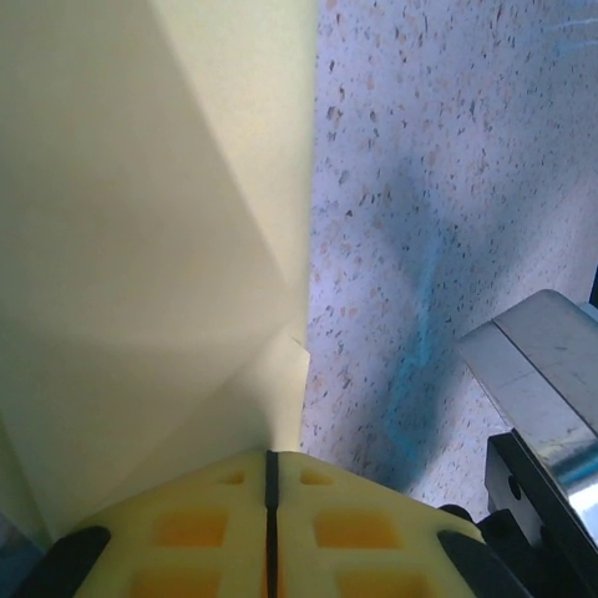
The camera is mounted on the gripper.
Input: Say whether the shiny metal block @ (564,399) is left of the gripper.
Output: No
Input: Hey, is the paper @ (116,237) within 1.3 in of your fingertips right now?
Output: No
